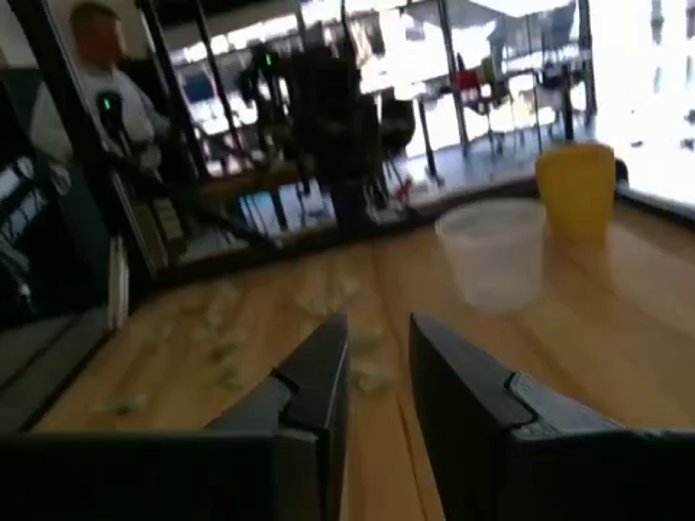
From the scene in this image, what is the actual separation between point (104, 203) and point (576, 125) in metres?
4.409

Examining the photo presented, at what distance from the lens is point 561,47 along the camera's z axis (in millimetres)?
4051

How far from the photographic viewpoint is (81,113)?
0.691 metres

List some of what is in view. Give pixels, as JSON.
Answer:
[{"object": "person", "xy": [116, 87]}]

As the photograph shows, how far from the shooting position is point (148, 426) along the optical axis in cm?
42.7

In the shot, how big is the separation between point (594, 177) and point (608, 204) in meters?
0.046

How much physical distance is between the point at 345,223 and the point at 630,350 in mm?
475

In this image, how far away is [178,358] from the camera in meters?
0.540

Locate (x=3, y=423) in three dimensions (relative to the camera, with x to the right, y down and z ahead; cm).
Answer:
(-36.7, 17.4, 49.7)

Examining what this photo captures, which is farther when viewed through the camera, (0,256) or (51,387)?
(0,256)

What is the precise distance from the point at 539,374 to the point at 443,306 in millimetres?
151

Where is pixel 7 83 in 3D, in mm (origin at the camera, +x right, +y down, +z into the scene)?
(-2233, -1167, 3050)

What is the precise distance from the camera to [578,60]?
13.376 feet

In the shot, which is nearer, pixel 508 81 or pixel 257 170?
pixel 257 170

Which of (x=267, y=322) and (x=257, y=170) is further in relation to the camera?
(x=257, y=170)

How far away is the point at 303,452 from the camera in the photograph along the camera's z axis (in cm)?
4.5

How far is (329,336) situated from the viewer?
93 millimetres

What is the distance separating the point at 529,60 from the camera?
4.067 metres
